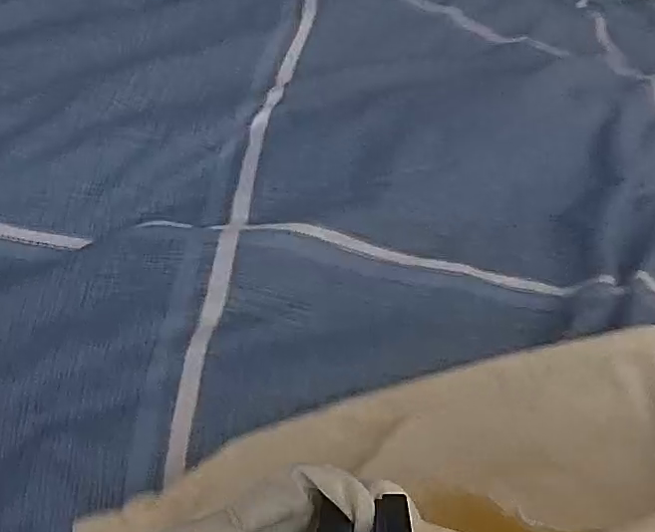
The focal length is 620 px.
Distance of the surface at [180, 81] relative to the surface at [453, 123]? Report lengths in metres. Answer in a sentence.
That's roughly 0.167 m.

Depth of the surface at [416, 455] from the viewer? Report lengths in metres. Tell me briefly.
Looks like 0.236 m.

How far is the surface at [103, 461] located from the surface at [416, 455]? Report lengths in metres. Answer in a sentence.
My estimate is 0.124 m.

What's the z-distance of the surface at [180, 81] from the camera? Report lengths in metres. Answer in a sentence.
The camera is 0.346 m from the surface at [180, 81].

